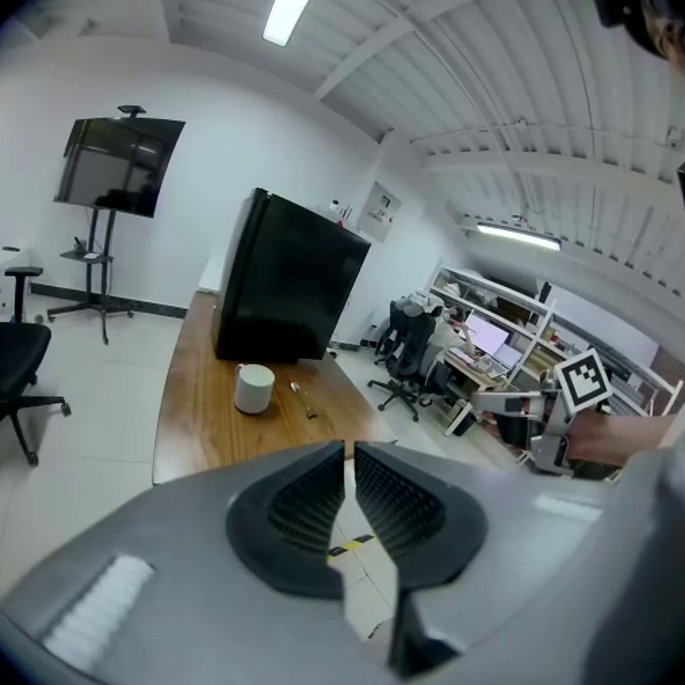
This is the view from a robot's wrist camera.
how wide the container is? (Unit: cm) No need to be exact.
Looks like 8 cm.

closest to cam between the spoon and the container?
The container.

